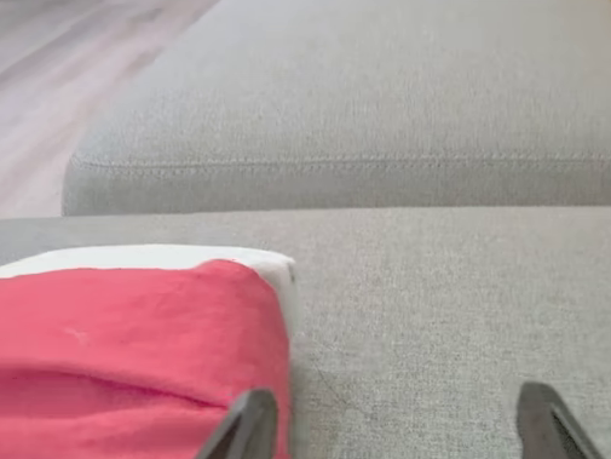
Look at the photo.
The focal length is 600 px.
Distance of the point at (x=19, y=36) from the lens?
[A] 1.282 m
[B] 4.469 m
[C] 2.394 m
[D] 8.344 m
[C]
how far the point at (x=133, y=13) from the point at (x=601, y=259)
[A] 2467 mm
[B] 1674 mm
[A]
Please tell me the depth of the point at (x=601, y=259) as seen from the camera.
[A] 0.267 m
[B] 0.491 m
[A]
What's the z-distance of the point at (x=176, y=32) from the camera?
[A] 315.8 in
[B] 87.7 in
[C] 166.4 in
[B]
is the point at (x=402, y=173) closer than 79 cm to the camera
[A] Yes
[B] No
[A]
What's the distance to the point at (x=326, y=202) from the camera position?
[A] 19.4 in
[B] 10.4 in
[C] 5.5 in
[A]
